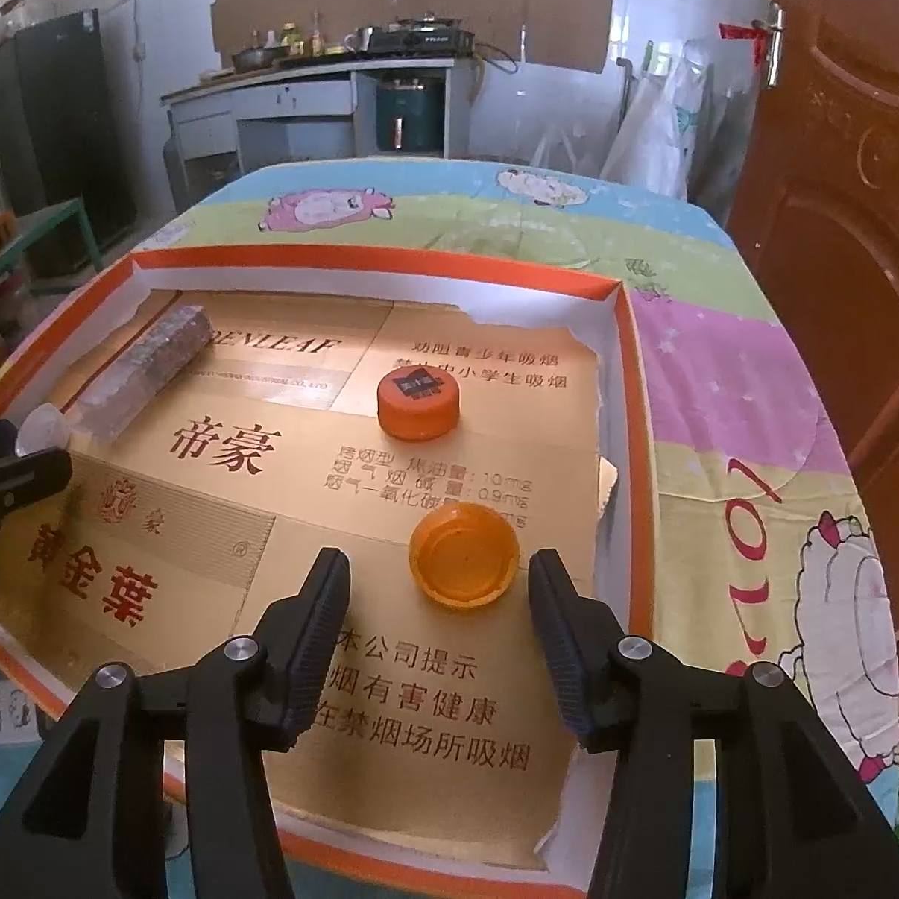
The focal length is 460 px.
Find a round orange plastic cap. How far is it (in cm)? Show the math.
Position in the image: (417, 403)
Edge pixels: (376, 403), (460, 403)
Size in pixels = 460 - 376 = 84 px
Real size ~ 2.9 cm
Depth = focal length * real size / size in pixels = 460 * 2.9 / 84 = 15.9 cm
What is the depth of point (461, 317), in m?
0.217
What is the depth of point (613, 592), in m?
0.122
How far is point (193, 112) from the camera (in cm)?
126.4
